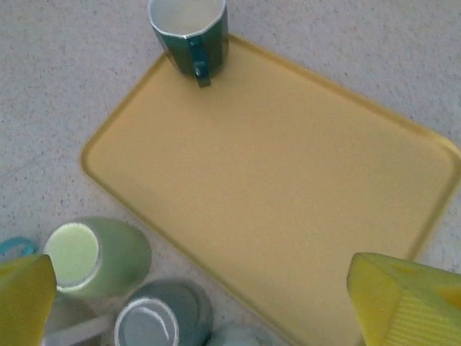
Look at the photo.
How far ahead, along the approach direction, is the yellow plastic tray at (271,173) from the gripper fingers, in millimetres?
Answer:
~259 mm.
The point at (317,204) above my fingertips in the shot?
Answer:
Yes.
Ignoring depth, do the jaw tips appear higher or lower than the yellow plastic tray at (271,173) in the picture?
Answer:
Lower.
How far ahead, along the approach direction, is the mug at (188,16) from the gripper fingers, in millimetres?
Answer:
~318 mm.
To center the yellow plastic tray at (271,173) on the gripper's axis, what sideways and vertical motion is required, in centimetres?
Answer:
8.5 cm right and 12.0 cm down.
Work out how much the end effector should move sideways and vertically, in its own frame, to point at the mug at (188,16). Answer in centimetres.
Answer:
1.1 cm left and 4.5 cm up.
